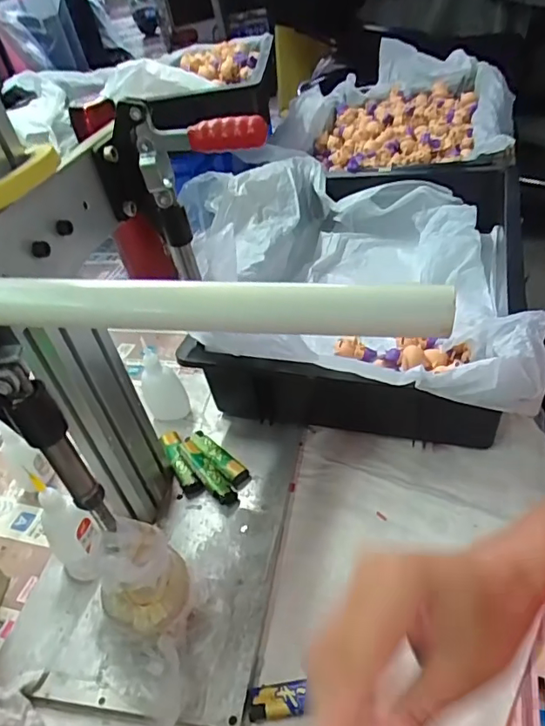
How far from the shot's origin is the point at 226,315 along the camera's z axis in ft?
0.69

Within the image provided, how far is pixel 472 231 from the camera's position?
0.70 m

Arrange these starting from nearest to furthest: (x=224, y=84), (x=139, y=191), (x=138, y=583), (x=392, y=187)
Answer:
(x=138, y=583), (x=139, y=191), (x=392, y=187), (x=224, y=84)

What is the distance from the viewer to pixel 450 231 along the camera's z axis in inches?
27.97

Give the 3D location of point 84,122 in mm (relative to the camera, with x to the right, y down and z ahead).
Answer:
(-237, -303, 674)

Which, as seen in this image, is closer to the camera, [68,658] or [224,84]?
[68,658]

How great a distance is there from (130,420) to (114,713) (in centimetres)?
21.1

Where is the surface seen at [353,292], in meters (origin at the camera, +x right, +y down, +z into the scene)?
(0.031, -0.027, 0.203)

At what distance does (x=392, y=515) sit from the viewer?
45.5 cm

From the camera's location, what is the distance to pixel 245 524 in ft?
1.52

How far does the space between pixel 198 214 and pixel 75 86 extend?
51.0 centimetres

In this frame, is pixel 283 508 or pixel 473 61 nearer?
pixel 283 508

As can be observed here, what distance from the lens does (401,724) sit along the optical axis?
0.21m

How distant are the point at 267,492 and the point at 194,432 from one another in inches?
4.50

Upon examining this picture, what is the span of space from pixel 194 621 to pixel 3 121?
0.36m

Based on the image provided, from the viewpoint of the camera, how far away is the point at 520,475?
0.47 m

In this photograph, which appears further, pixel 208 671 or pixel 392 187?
pixel 392 187

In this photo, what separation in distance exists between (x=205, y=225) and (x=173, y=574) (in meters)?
0.56

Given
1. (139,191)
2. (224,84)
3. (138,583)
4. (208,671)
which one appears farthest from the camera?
(224,84)

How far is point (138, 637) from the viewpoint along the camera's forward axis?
14.91 inches

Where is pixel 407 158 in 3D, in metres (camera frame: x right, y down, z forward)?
(0.205, -0.310, 0.811)

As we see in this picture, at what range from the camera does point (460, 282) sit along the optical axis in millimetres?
663

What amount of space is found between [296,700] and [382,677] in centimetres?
15.8
